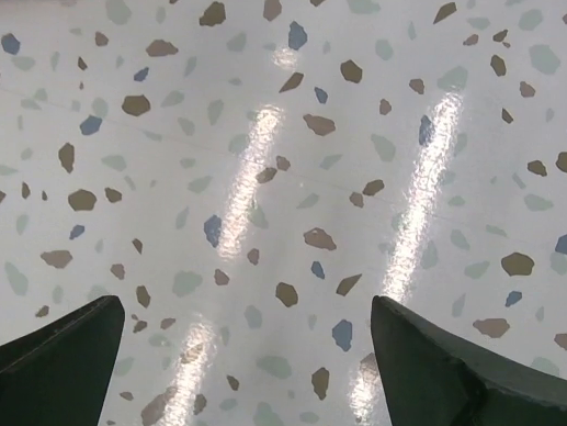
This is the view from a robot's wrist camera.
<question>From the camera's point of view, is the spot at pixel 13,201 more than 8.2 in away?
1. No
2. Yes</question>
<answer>2. Yes</answer>
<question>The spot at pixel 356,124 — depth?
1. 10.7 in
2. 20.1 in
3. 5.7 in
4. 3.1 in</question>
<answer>1. 10.7 in</answer>
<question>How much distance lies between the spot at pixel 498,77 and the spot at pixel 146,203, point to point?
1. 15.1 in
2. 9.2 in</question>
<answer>2. 9.2 in</answer>
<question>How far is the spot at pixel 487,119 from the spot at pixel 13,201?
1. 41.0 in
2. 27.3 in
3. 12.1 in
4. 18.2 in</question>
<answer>3. 12.1 in</answer>
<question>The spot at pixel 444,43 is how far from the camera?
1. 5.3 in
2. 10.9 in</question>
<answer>2. 10.9 in</answer>
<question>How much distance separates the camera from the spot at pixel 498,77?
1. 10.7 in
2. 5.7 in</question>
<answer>1. 10.7 in</answer>
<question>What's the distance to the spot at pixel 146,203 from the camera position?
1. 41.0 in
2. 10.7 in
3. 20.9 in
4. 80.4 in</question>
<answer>2. 10.7 in</answer>
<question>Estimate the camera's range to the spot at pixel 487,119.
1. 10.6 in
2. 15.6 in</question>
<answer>1. 10.6 in</answer>
